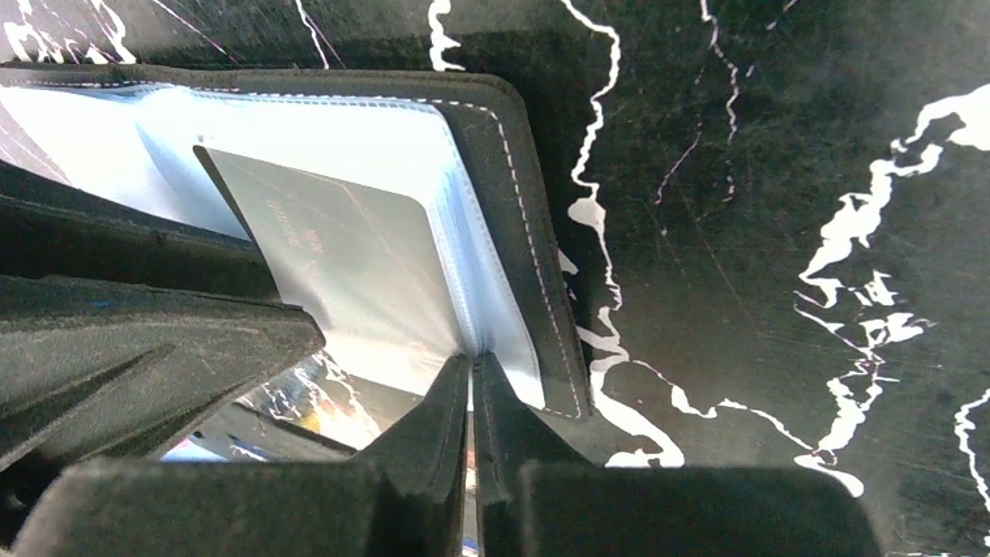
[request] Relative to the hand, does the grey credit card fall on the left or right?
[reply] The answer is left.
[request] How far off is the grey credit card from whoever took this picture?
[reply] Somewhere near 0.120 m.
